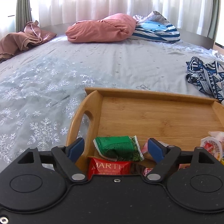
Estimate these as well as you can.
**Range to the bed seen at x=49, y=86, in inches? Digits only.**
12.8

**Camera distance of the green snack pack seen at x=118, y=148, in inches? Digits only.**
6.5

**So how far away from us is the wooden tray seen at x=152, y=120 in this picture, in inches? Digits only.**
9.5

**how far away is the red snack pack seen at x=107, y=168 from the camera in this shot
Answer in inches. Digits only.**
5.5

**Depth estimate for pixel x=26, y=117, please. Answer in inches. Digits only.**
9.0

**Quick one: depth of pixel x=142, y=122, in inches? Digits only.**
9.4

